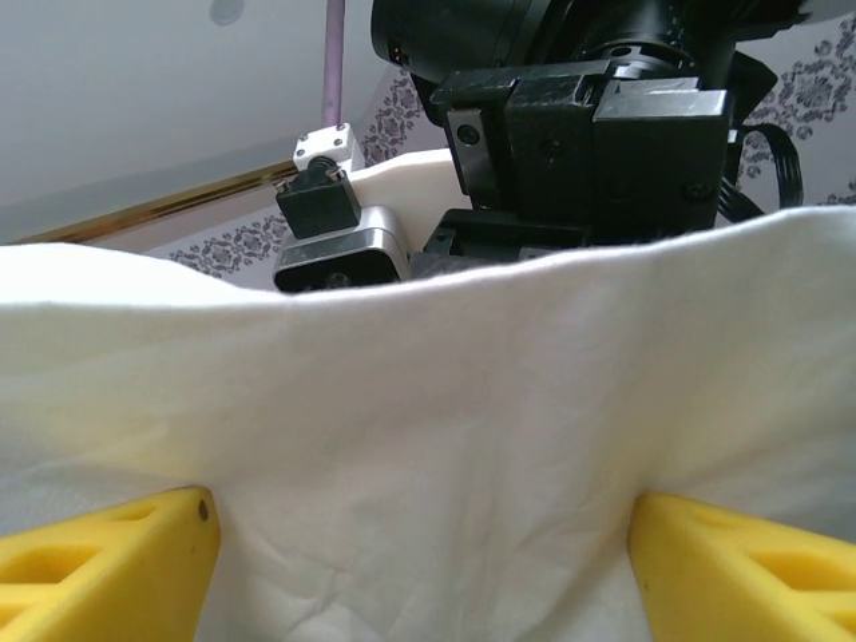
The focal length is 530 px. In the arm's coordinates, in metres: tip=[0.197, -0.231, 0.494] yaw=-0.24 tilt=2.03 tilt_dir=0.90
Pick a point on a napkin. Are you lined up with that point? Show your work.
Napkin: pixel (428, 401)
Spot straight below the gripper: (495, 606)
Gap right in the image ≈ 0.013 m, ignoring height (the point only appears left of the landing spot because of the viewpoint)
Gap up in the image ≈ -0.017 m, ignoring height (the point only appears above the landing spot because of the viewpoint)
Image right, in the arm's axes = (cos(yaw), sin(yaw)) = (cos(-0.24), sin(-0.24)) = (0.971, -0.238)
Image up, in the arm's axes = (-sin(yaw), cos(yaw)) = (0.238, 0.971)
Move = gap right × image right + gap up × image up = 0.013 × (0.971, -0.238) + (-0.017) × (0.238, 0.971) = (0.009, -0.020) m
Target = tip + move = (0.197, -0.231) + (0.009, -0.020) = (0.206, -0.251) m
Length of the move = √(0.009² + (-0.020)²) = 0.022 m
Lined up (within 0.02 m)? 0.022 ≥ 0.02, so no
